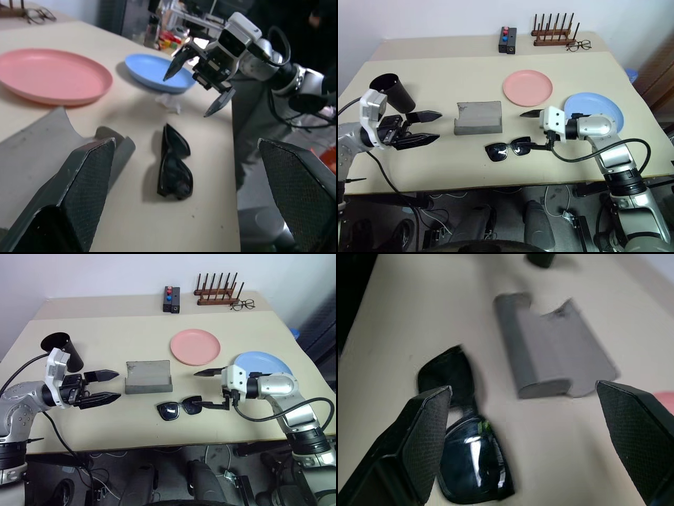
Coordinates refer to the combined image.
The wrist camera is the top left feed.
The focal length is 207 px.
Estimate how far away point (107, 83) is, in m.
0.412
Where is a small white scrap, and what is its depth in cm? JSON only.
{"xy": [169, 101], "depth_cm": 42.7}
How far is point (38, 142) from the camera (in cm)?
24.5
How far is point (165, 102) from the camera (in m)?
0.423
